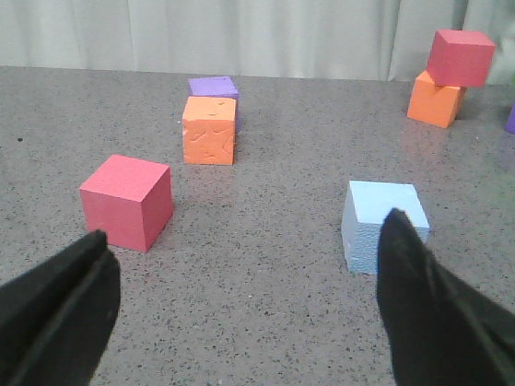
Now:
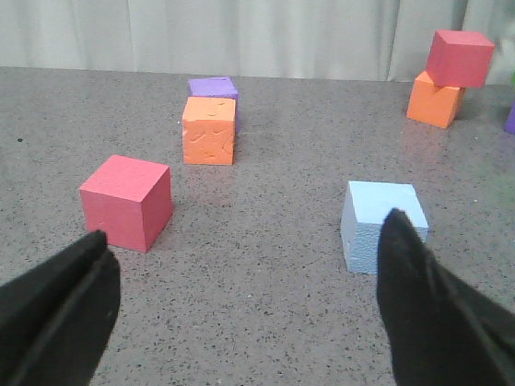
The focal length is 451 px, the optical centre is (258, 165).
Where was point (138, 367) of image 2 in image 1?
[139, 367]
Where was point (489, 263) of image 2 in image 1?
[490, 264]
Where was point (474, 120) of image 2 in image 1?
[475, 120]
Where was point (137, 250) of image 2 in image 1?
[137, 250]
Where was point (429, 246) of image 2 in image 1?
[430, 246]
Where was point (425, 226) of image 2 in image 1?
[425, 226]
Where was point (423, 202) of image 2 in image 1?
[424, 202]
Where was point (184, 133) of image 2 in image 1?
[185, 132]
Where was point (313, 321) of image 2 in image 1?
[314, 322]
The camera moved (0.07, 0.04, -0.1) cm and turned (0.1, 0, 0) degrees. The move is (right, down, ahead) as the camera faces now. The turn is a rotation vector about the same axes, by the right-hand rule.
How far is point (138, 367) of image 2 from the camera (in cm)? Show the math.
Same point in image 1: (139, 367)
Lens distortion: small
Without the rotation = (139, 367) rotated by (-0.1, 0, 0) degrees = (139, 368)
Parallax in x = 139 - 138 = 1 px, too small to triangulate
Depth by eye ≈ 32.7 cm
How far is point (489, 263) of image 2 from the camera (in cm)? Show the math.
Same point in image 1: (490, 264)
Lens distortion: small
Without the rotation = (490, 264) rotated by (-0.1, 0, 0) degrees = (490, 265)
Parallax in y = 265 - 263 = 2 px, too small to triangulate
Depth by eye ≈ 42.7 cm
